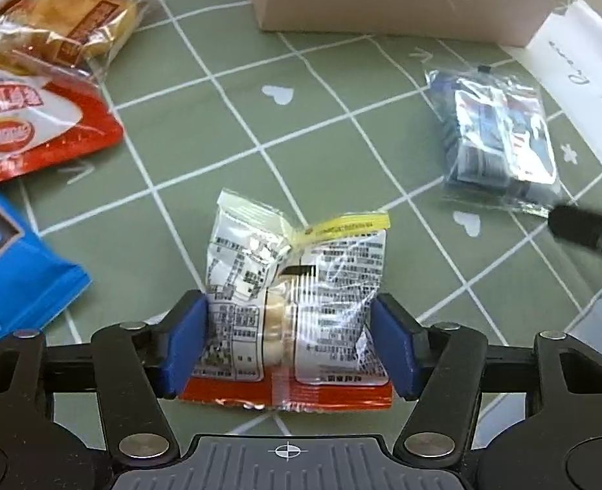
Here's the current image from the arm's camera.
Give the depth of the red-and-white pouch at (12, 122) relative to the camera. Round it. Tell me briefly. Not visible? Then just say "not visible".

About 7 in.

Does the surface at (340, 249) or the surface at (301, 183) sit farther from the camera? Answer in a sentence.

The more distant is the surface at (301, 183).

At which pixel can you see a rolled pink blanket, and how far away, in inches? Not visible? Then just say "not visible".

not visible

Give the pixel coordinates of the green grid tabletop. Not visible? Then just say "not visible".

(219, 70)

Please estimate how far the surface at (177, 5) lies from the surface at (330, 67). Round it. Answer in a sentence.

That's roughly 4 in.

